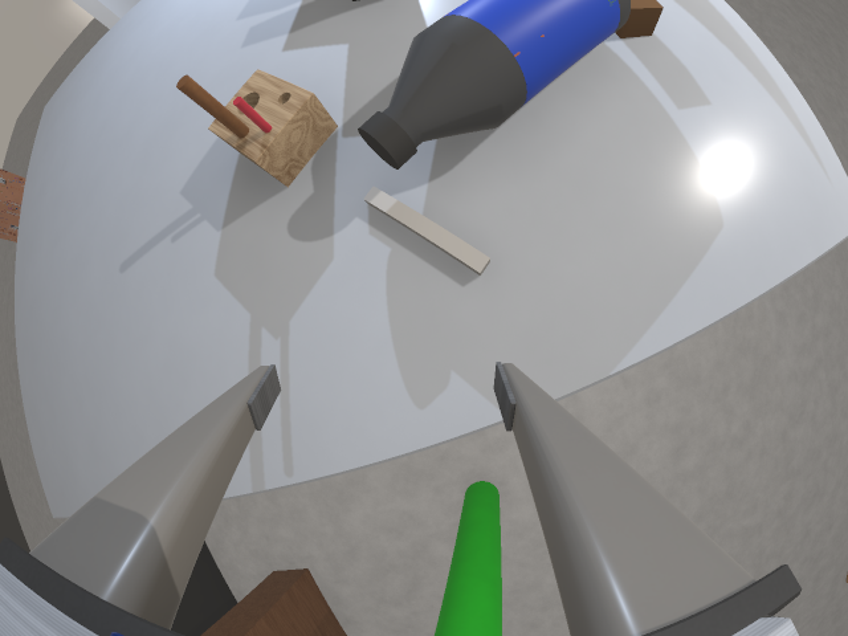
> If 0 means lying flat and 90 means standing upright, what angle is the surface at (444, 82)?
Roughly 39°
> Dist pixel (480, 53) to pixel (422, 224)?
Roughly 9 cm
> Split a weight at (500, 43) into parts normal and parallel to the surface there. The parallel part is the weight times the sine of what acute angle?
Roughly 30°
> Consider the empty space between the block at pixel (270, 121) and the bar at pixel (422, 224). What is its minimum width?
Roughly 6 cm
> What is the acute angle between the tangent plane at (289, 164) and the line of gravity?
Roughly 0°
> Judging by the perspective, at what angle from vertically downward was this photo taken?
Roughly 11°
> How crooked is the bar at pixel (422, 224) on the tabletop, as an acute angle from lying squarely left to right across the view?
Roughly 36°
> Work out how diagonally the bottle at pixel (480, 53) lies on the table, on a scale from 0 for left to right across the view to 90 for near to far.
Roughly 44°
